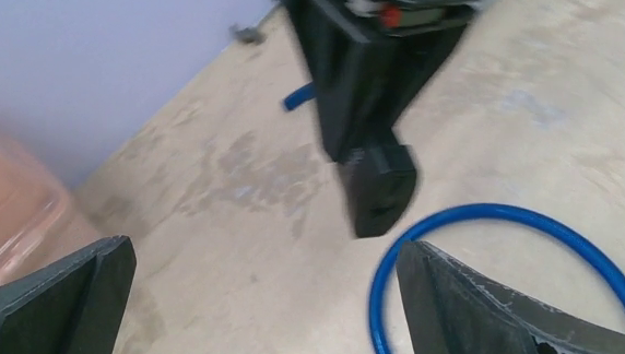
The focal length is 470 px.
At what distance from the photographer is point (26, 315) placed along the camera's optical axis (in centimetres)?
8.6

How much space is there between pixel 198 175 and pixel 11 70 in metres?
0.250

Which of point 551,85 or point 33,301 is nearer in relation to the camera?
point 33,301

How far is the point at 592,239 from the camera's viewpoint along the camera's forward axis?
1.160 ft

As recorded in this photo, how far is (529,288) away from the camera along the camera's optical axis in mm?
349

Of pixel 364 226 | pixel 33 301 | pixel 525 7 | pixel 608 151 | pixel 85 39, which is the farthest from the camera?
pixel 85 39

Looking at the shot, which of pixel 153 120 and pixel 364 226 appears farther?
pixel 153 120

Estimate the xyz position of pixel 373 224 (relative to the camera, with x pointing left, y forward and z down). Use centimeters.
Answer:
(-3.0, 24.2, 2.4)

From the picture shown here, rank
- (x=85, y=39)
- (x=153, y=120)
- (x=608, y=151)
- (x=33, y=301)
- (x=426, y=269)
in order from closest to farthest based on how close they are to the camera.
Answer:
(x=33, y=301) → (x=426, y=269) → (x=608, y=151) → (x=85, y=39) → (x=153, y=120)

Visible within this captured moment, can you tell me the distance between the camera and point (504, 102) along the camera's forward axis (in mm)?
456

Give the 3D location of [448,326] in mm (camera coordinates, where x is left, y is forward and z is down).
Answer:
(-30, 107, 33)

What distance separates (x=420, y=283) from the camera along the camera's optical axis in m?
0.129

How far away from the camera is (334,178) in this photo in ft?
1.554

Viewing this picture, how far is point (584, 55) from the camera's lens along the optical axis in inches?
17.98

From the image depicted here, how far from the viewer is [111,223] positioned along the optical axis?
1.815ft

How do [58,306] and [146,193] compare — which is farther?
[146,193]

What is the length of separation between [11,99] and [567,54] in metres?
0.611

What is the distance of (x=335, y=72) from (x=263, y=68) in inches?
16.80

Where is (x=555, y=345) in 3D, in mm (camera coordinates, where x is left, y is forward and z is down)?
(-36, 71, 25)

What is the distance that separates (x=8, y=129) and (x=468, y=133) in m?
0.524

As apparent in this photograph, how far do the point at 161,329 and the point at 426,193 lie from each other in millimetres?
276

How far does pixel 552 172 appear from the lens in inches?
15.60

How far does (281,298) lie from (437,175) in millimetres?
179
